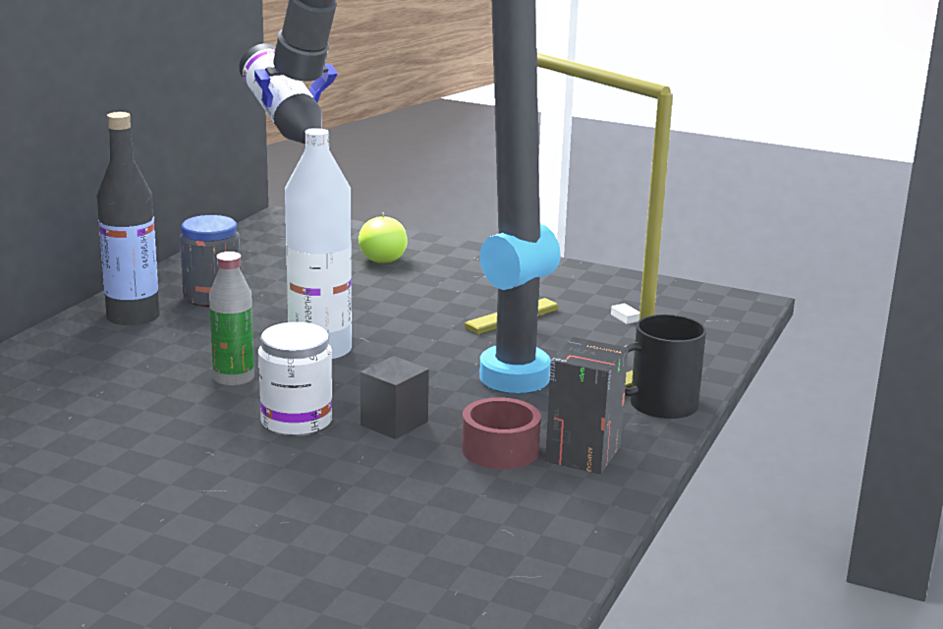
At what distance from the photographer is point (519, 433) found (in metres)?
1.585

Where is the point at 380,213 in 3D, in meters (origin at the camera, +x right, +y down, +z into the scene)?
(-0.339, -0.376, 5.059)

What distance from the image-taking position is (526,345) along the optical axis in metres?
1.780

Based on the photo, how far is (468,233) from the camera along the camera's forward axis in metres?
4.882

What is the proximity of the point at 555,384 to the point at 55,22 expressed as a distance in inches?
35.27

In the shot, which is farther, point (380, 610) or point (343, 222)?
point (343, 222)

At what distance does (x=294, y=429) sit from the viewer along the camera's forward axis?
164.9 centimetres

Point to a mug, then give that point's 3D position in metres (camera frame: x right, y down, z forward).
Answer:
[667,366], at (0.247, 0.065, 1.706)

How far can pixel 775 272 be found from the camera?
4.599m

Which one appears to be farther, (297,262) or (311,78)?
(311,78)

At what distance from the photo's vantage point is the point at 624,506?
5.010 ft

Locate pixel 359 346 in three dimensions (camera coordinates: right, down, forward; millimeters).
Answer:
(-159, 45, 1914)

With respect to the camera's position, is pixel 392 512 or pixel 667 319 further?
pixel 667 319

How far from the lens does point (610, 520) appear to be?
149.9 centimetres

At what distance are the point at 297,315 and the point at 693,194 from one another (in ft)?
12.304

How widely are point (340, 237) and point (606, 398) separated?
0.465 metres

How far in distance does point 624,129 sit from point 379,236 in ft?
14.020

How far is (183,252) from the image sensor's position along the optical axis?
2010mm
